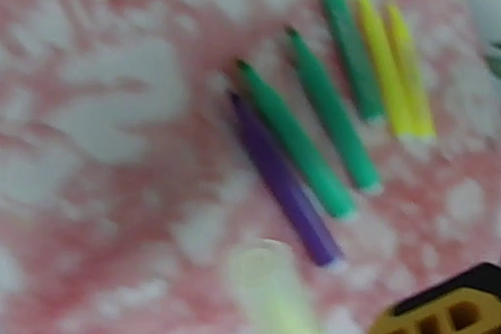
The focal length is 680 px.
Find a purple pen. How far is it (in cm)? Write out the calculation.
Pixel: (258, 143)
Endpoints: (230, 94), (330, 263)
Size in pixels = sqrt((330 - 230)^2 + (263 - 94)^2) = 196 px
Physical size ≈ 11.4 cm
Depth = focal length * physical size / size in pixels = 680 * 11.4 / 196 = 39.6 cm
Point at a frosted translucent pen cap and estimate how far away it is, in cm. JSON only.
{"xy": [263, 280], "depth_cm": 14.4}
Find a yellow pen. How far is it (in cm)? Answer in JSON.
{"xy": [373, 30], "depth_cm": 49.7}
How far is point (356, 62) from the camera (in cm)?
46.6
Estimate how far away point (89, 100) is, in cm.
29.9
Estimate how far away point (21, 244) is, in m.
0.25
